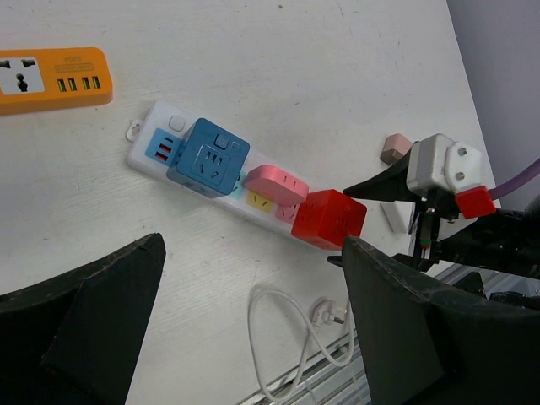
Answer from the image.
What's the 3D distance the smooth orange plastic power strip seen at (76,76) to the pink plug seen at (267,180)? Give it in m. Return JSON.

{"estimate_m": 0.218}

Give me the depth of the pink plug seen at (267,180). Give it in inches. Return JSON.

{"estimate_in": 14.0}

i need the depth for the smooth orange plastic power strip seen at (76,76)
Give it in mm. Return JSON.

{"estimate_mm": 326}

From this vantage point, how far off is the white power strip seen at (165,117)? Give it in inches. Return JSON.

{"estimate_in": 14.3}

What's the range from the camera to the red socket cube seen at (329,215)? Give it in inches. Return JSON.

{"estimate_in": 14.8}

